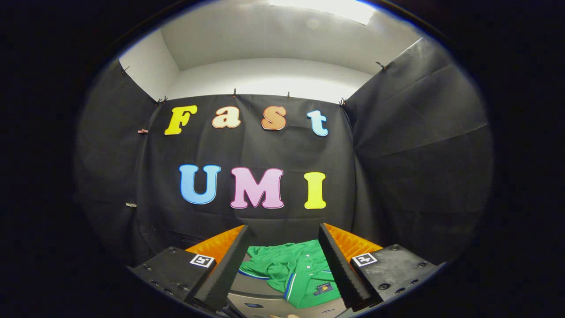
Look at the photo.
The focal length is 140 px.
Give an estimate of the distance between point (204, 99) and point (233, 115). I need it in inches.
16.1 inches
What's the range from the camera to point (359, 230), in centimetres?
It's roughly 83.9 centimetres from the lens.
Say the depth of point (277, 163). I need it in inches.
Estimated at 39.7 inches.
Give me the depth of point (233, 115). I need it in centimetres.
About 105.0 centimetres from the camera.
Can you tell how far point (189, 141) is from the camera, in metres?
It's about 0.915 metres away.
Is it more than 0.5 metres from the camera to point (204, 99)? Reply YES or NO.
YES
